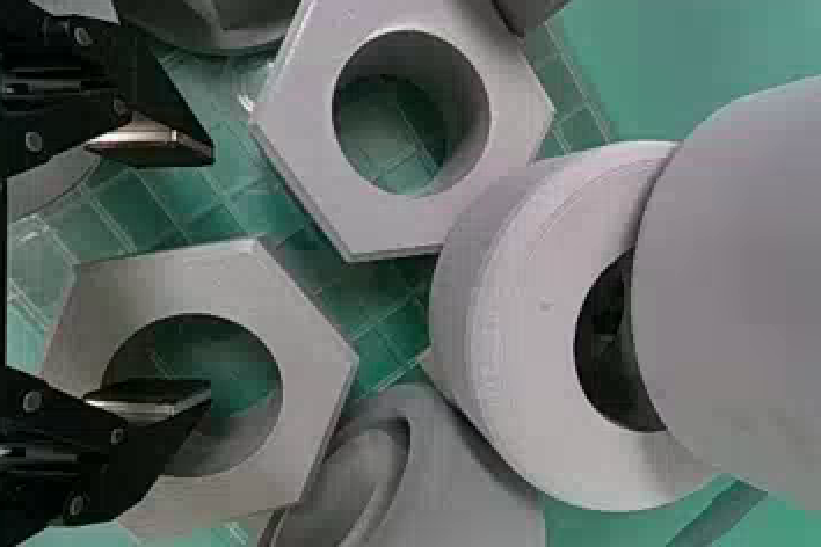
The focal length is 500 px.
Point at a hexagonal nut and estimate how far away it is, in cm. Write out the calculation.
Position in the image: (430, 38)
Edges: (288, 185), (502, 22)
Apparent size = sqrt((502 - 288)**2 + (185 - 22)**2) = 269 px
True size ~ 10.8 cm
Distance = focal length * true size / apparent size = 500 * 10.8 / 269 = 20.1 cm
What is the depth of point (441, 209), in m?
0.21
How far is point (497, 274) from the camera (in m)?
0.14
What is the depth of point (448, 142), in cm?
25.5
